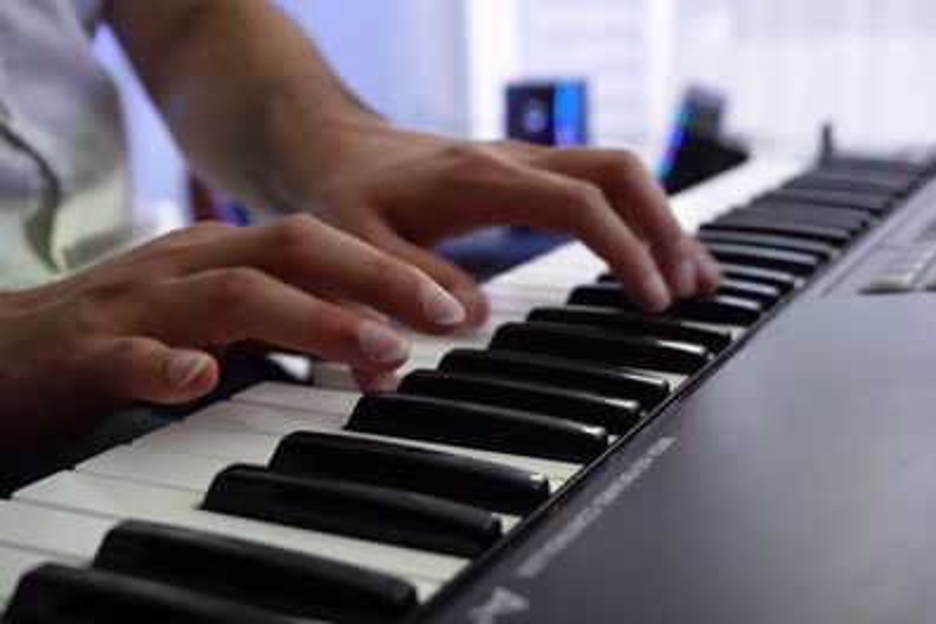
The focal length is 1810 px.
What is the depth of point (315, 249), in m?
0.626
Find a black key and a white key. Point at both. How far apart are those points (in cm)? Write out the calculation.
Black key: at (353, 511), depth ~ 51.5 cm
White key: at (230, 525), depth ~ 51.9 cm
Offset in the image plane ~ 3.6 cm
Depth offset = 51.9 - 51.5 = 0.4 cm
Distance = sqrt(offset in the image plane**2 + depth offset**2) = sqrt(3.6**2 + 0.4**2) = 3.6 cm
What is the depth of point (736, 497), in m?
0.524
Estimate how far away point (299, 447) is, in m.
0.552
